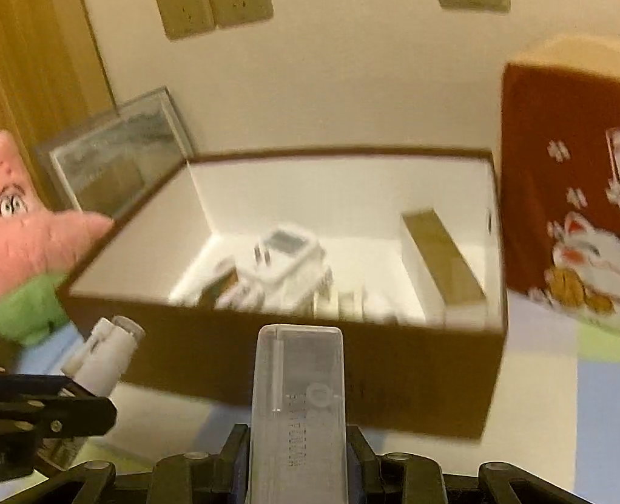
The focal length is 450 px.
> Estimate how far from the lens the spot at pixel (608, 292) is. Answer in cm. Answer in a sentence.
The estimated depth of the spot at pixel (608, 292) from the camera is 33.7 cm.
> Distance from the box at (297, 370) to the pink star plush at (24, 248) (cm)? Answer in a sentence.
The vector from the pink star plush at (24, 248) to the box at (297, 370) has a length of 41.7 cm.
> Determine whether the spot at pixel (61, 318) or the box at (297, 370) is closer to the camera. Answer in a sentence.
Checking the spot at pixel (61, 318) against the box at (297, 370), the one with less depth is the box at (297, 370).
> I'd like to know the distance between the spot at pixel (608, 292) and the spot at pixel (129, 14). Answer in cm. Answer in a sentence.
The distance from the spot at pixel (608, 292) to the spot at pixel (129, 14) is 70.8 cm.
> How far back from the lens is the pink star plush at (24, 248) (cm)? Answer in a sentence.
From where the picture was taken, the pink star plush at (24, 248) is about 41.6 cm away.
